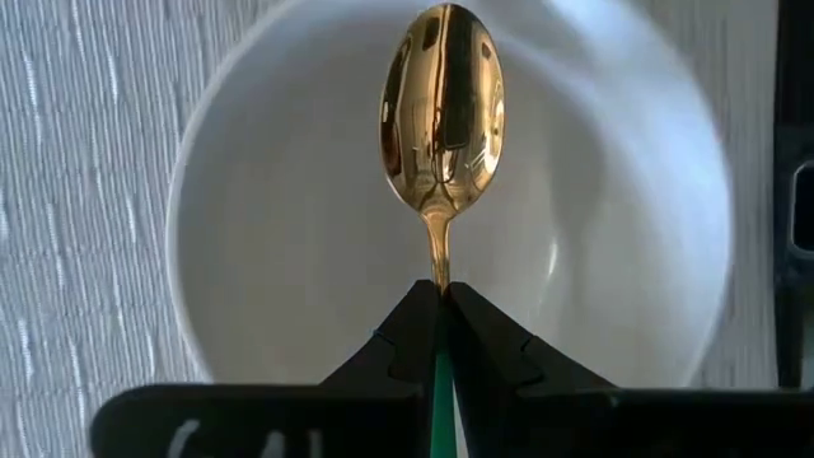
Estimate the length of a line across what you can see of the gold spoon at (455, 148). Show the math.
Real span ~ 3.1 cm
Edges: (382, 148), (501, 148)
Apparent span = 501 - 382 = 119 px
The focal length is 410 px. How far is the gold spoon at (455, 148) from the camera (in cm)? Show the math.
Depth = focal length * real span / apparent span = 410 * 3.1 / 119 = 10.7 cm
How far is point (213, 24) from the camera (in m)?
0.161
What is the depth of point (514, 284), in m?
0.174
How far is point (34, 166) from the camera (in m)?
0.153
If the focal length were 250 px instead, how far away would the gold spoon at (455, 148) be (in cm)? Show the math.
Depth = focal length * real span / apparent span = 250 * 3.1 / 119 = 6.5 cm
